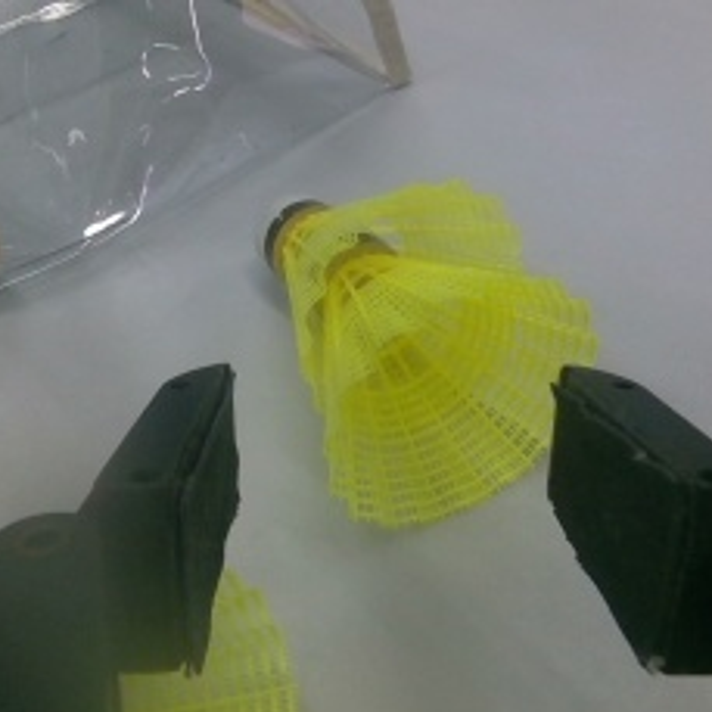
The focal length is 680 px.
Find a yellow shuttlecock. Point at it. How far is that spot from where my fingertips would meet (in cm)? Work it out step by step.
Where the fingertips would meet: at (389, 411), depth: about 11.2 cm
Yellow shuttlecock: at (439, 334), depth: about 17.8 cm
Ahead = object depth - fingertip depth = 17.8 - 11.2 = 6.6 cm
Right of the fingertips: about 1.9 cm
Down from the fingertips: about -1.6 cm
Straight-line distance = sqrt(ahead^2 + right^2 + down^2) = sqrt(6.6^2 + 1.9^2 + (-1.6)^2) = 7.1 cm
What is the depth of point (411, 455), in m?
0.170
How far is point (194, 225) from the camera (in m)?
0.242
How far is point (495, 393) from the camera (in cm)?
17.3
